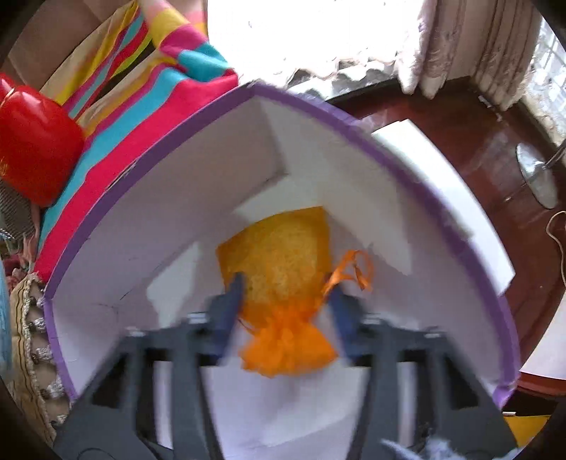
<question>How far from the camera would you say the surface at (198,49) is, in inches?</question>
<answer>around 7.2 in</answer>
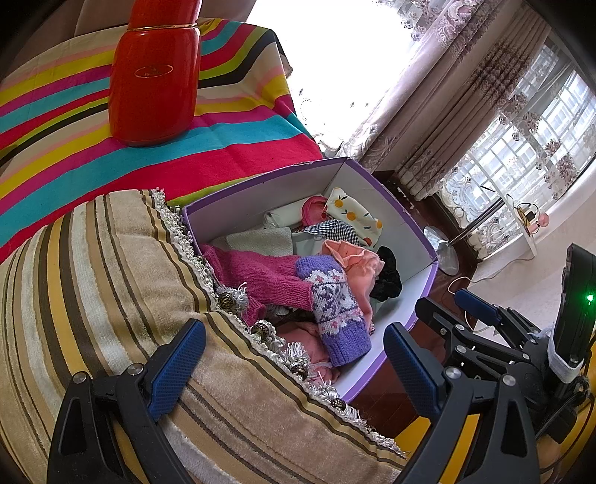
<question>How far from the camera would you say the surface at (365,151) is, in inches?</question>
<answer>around 42.5 in</answer>
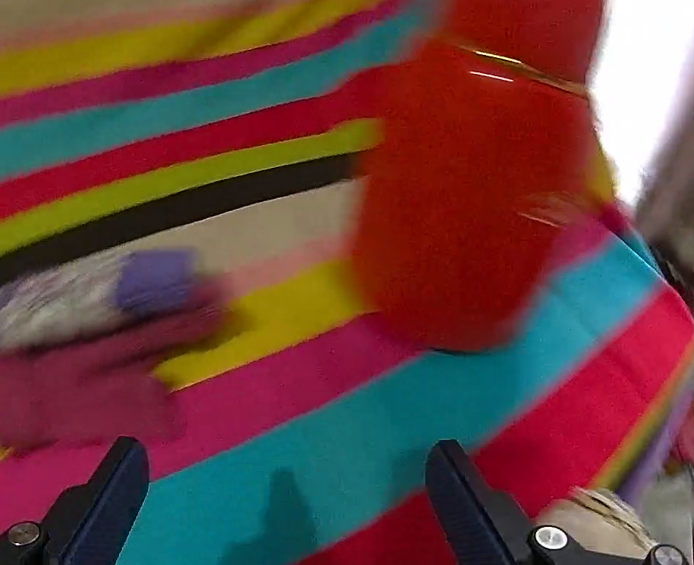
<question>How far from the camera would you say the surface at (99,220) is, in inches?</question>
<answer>around 12.2 in</answer>
